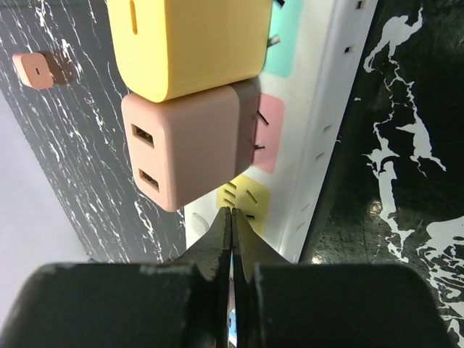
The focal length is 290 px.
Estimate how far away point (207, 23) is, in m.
0.076
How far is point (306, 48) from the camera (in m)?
0.089
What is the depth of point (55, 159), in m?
0.563
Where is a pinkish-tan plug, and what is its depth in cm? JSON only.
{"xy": [34, 72], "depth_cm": 35.4}
